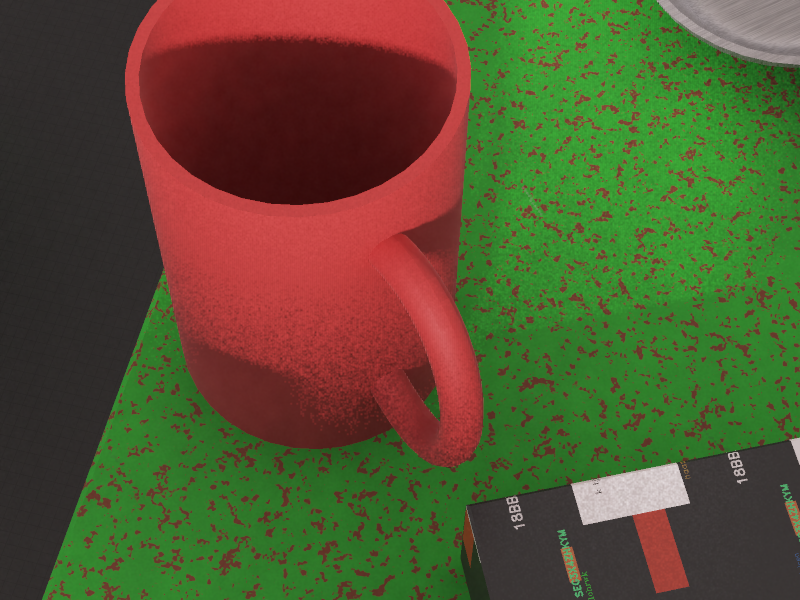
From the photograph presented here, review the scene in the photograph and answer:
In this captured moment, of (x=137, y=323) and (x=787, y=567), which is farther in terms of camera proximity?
(x=137, y=323)

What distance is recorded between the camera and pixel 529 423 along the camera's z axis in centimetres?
44.9

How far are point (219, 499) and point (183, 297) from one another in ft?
0.206

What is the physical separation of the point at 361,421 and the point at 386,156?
0.070m

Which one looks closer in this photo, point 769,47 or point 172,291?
point 172,291

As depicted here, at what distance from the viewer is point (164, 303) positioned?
0.466m

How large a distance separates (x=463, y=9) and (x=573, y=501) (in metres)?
0.185

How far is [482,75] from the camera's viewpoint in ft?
1.660

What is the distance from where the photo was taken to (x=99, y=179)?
1.535m

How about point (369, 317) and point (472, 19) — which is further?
point (472, 19)

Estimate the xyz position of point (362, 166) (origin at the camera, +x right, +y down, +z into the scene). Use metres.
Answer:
(-0.010, -0.036, 0.452)

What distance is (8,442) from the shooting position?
140.3 centimetres

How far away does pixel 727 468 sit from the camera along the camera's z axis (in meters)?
0.402

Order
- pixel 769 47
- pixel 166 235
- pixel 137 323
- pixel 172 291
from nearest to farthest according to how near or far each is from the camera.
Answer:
pixel 166 235
pixel 172 291
pixel 769 47
pixel 137 323

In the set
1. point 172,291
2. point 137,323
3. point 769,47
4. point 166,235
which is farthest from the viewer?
point 137,323

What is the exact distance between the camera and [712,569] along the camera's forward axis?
1.279 ft

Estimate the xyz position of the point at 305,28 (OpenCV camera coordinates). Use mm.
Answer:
(-23, -66, 405)

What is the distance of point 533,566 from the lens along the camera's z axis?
0.390 metres

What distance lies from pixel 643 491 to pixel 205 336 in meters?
0.113

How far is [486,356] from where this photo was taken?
0.458 m

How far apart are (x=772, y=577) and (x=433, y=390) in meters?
0.108

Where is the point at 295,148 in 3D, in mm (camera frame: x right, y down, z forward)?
(-28, -41, 448)

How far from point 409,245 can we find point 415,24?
0.189ft
